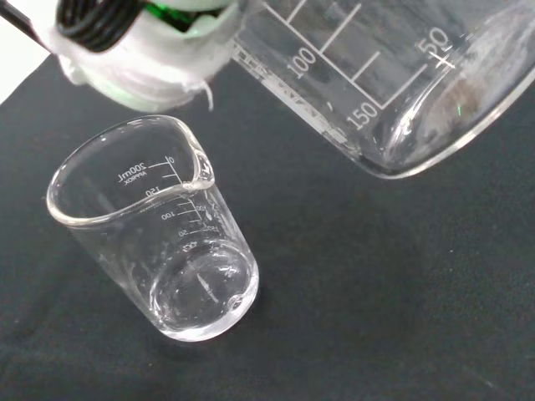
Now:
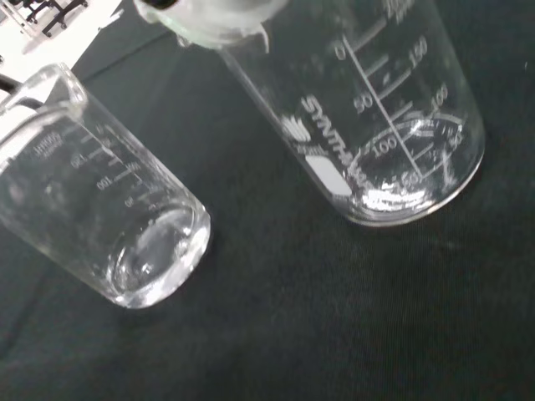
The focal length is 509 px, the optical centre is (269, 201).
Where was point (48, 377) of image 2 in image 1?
[79, 382]
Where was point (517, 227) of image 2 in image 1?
out of view
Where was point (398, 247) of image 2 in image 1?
[441, 370]
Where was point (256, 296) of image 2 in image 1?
[304, 370]
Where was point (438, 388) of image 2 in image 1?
out of view
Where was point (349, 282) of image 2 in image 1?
[395, 388]
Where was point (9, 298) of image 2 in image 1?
[23, 277]
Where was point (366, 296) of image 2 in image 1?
out of view
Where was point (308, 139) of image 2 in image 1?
moved
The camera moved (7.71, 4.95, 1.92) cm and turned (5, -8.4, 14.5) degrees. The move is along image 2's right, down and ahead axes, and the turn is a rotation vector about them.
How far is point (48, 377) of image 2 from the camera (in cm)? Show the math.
Same point in image 1: (79, 382)
Lens distortion: small
With the camera's turn undone = (79, 382) rotated by (-5, 8.4, -14.5) degrees = (210, 459)
Shift in x = 210 - 48 = 162 px
Pixels from centre = 210 - 269 = -59 px
Depth = (focal length * move right - pixels from centre * move ahead) / shift = (509 * 7.71 - (-59) * 1.92) / 162 = (3924.39 - (-113.28)) / 162 = 4037.67 / 162 = 24.9 cm
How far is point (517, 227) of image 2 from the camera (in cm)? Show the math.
Same point in image 1: out of view, so can't triangulate
Depth by eye ≈ 16.0 cm
